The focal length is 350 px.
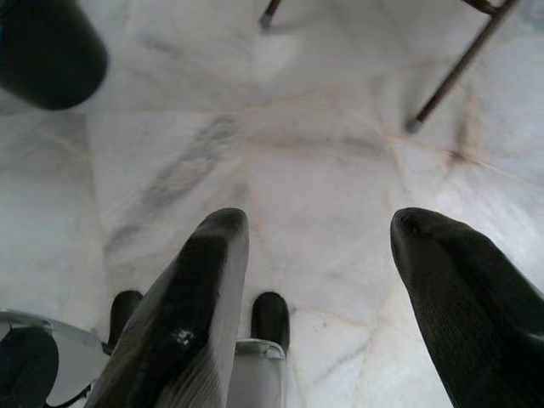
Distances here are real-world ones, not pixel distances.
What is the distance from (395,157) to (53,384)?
64.9cm

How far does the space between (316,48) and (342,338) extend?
634 millimetres

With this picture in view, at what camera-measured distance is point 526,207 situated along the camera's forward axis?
667 millimetres

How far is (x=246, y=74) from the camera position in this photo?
778mm

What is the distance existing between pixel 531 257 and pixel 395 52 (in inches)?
20.34

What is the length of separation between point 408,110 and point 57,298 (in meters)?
0.819

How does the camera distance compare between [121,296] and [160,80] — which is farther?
[160,80]

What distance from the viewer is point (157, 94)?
31.24 inches

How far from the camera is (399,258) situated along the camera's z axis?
96 millimetres

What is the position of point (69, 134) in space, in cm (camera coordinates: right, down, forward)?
(-46.7, -15.1, 80.5)

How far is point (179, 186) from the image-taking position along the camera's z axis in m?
0.719

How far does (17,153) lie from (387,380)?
93.7cm

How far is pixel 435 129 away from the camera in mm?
707

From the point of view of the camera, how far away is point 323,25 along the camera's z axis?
0.829 m

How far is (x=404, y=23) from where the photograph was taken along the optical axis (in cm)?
82.4

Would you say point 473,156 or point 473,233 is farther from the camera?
point 473,156

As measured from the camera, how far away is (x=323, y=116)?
2.408 ft

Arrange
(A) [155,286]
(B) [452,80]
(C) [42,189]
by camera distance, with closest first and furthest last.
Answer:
(A) [155,286], (B) [452,80], (C) [42,189]

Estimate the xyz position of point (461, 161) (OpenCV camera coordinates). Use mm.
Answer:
(390, -77, 690)

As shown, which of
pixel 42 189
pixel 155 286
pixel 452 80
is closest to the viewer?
pixel 155 286

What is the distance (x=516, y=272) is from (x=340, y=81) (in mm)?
765

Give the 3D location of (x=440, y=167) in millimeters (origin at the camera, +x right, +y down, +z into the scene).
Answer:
(347, -63, 691)

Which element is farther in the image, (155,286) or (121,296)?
(121,296)
